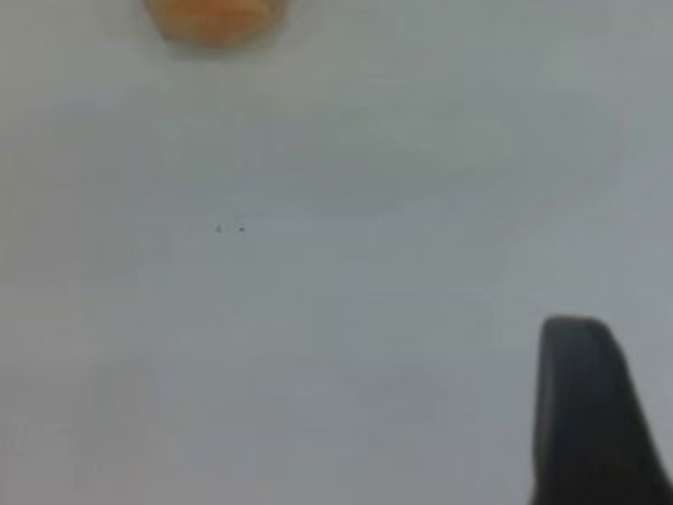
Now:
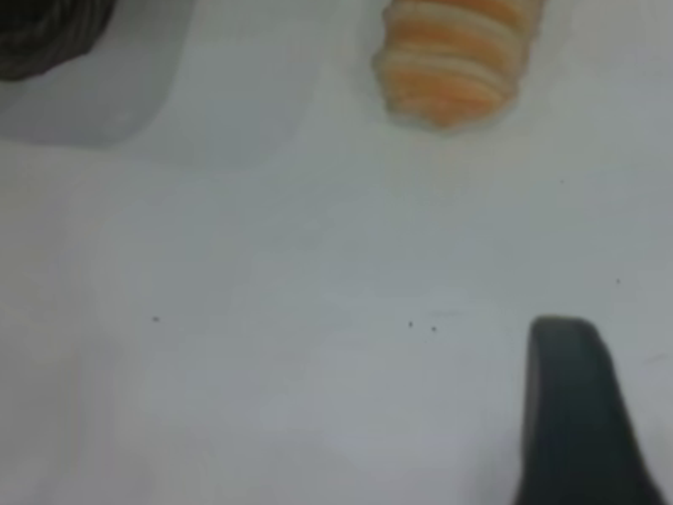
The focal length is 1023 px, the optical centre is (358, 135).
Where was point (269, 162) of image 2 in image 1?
[59, 112]
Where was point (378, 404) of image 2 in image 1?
[198, 309]
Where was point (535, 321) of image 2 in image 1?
[334, 207]
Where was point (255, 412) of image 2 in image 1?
[76, 341]
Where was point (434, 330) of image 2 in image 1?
[242, 233]
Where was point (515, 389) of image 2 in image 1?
[325, 270]
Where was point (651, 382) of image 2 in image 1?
[446, 240]
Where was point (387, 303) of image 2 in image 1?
[193, 217]
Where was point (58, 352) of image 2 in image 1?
out of view
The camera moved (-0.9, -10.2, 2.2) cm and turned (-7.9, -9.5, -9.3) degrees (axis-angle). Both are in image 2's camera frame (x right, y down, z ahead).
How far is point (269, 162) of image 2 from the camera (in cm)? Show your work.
Match in image 1: (59, 112)
Lens distortion: small
With the camera's turn undone = (59, 112) rotated by (7.9, 9.5, 9.3) degrees = (251, -61)
Shift in y = -61 − 162 = -223 px
Pixels from centre = -61 − 135 = -196 px
Depth = (focal length × move down − pixels from centre × move ahead) / shift = (1023 × (-10.2) − (-196) × 2.2) / (-223) = (-10434.6 − (-431.2)) / (-223) = -10003.4 / (-223) = 44.9 cm
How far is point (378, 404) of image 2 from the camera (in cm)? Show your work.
Match in image 1: (198, 309)
Lens distortion: small
With the camera's turn undone = (198, 309) rotated by (7.9, 9.5, 9.3) degrees = (355, 152)
Shift in y = 152 − 404 = -252 px
Pixels from centre = 152 − 135 = 17 px
Depth = (focal length × move down − pixels from centre × move ahead) / shift = (1023 × (-10.2) − 17 × 2.2) / (-252) = (-10434.6 − 37.4) / (-252) = -10472 / (-252) = 41.6 cm
